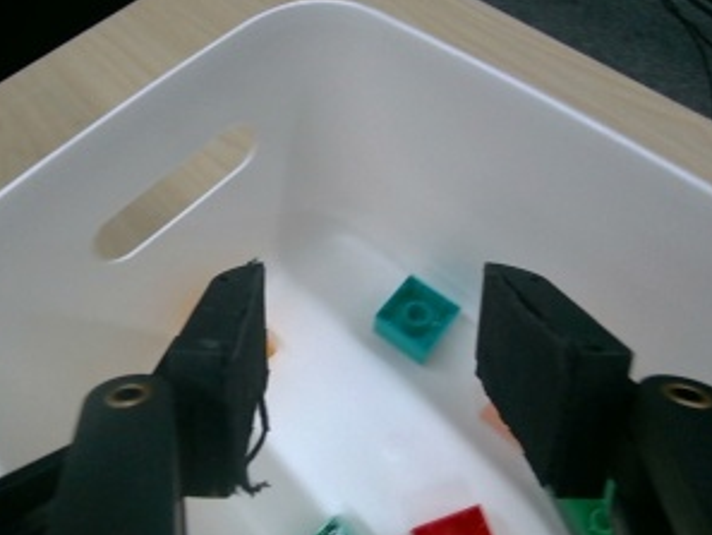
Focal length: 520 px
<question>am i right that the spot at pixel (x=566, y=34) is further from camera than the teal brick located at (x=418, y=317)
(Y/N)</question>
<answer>Y</answer>
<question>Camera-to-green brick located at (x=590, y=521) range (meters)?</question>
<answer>0.218</answer>
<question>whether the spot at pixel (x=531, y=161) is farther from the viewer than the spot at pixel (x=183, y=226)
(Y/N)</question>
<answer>N</answer>
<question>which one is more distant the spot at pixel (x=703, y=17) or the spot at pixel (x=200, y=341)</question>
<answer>spot at pixel (x=703, y=17)</answer>
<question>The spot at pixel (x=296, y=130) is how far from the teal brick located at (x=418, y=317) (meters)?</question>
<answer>0.110</answer>
